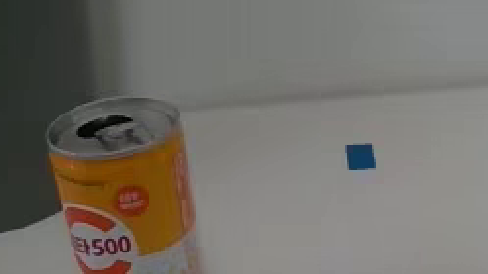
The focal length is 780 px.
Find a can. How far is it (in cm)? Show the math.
Position in the image: (136, 259)
Edges: (77, 267), (194, 243)
Size in pixels = sqrt((194 - 77)^2 + (267 - 243)^2) = 119 px
Real size ≈ 4.8 cm
Distance from the camera = focal length * real size / size in pixels = 780 * 4.8 / 119 = 31.5 cm
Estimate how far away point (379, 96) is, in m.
0.614
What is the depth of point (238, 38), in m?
0.603
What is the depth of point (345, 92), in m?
0.625
